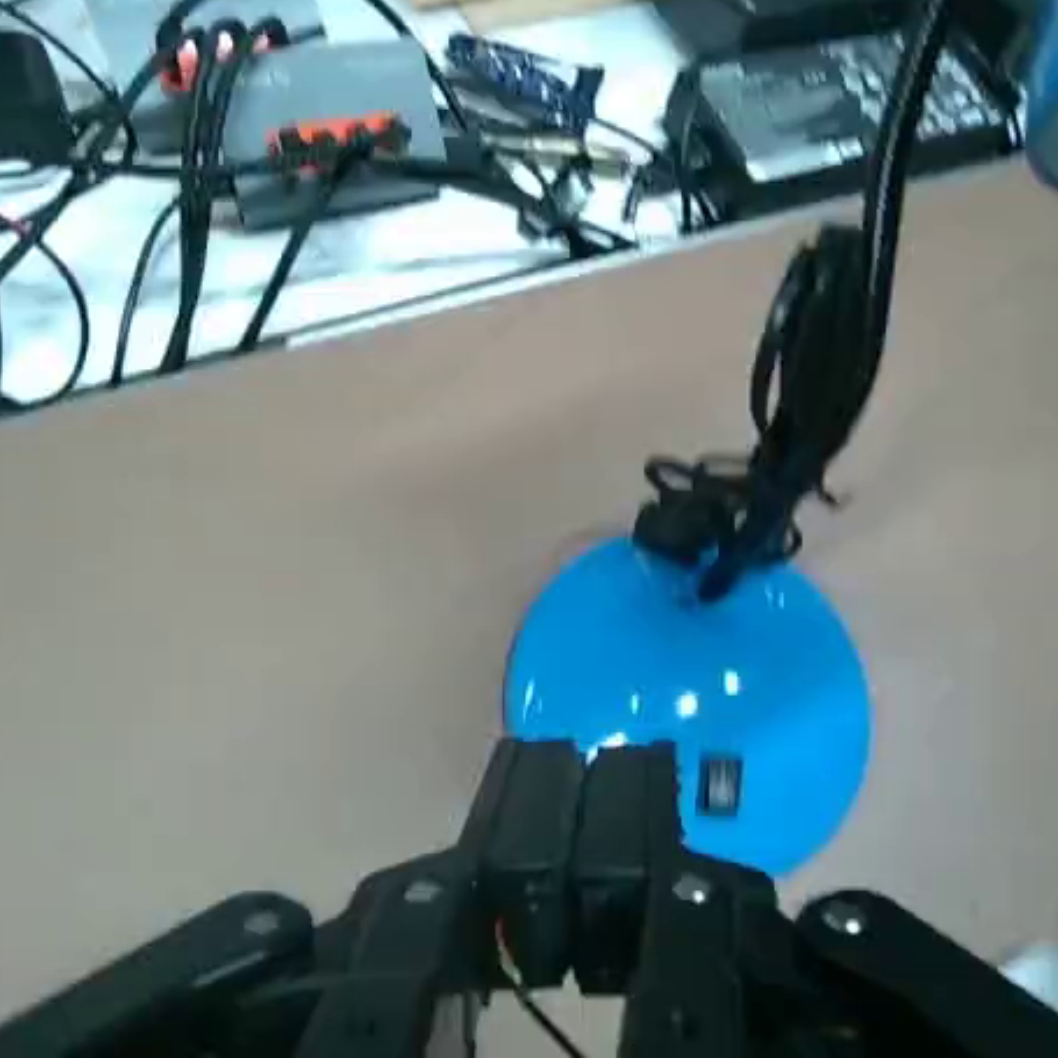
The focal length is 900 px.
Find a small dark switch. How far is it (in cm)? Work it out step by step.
Location: (717, 787)
Edge pixels: (717, 816), (722, 755)
Apparent size = √((722 - 717)² + (816 - 755)²) = 61 px
Physical size ≈ 1.9 cm
Distance = focal length × physical size / apparent size = 900 × 1.9 / 61 = 28.0 cm
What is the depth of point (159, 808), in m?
0.289
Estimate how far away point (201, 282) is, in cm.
35.1
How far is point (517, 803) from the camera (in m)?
0.124
